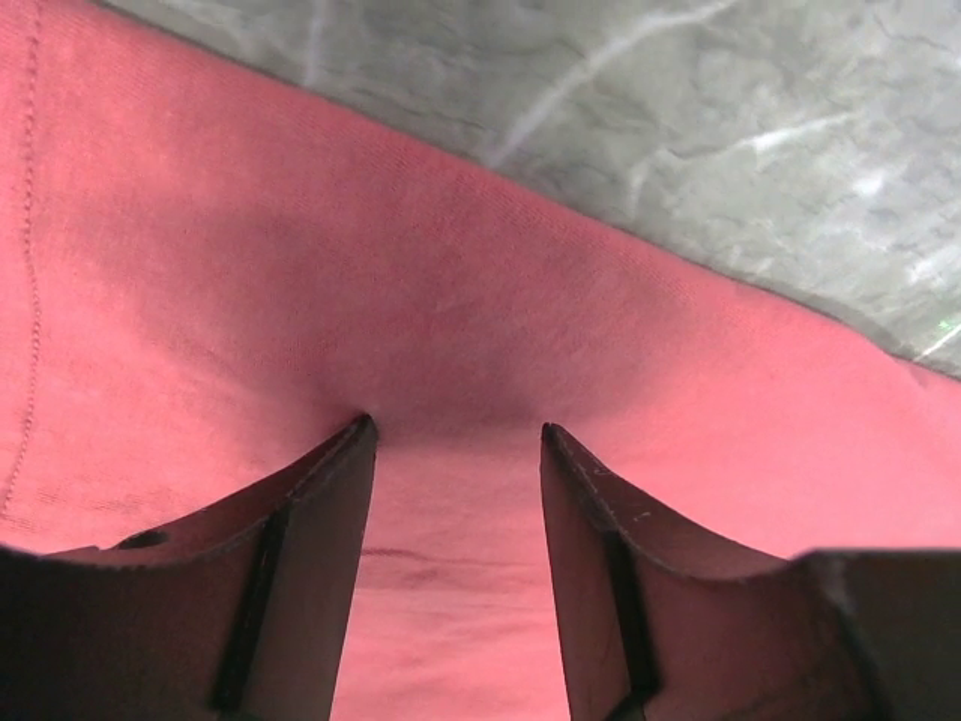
Distance from the fingertips to the cloth seen at x=242, y=266: 64mm.
